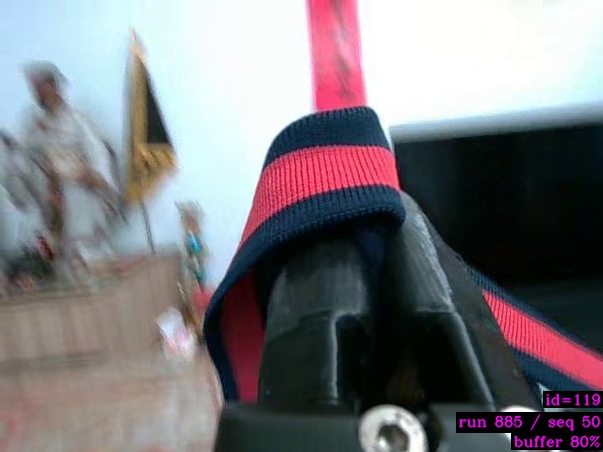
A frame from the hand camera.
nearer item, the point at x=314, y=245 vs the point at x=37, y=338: point at x=314, y=245
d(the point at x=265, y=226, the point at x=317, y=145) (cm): 1.9
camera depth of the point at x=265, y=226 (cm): 6.3
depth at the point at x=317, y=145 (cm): 7.0
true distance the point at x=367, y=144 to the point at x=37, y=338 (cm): 107.3
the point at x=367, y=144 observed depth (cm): 7.0
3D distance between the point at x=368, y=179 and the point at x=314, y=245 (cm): 1.4
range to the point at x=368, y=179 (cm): 6.3
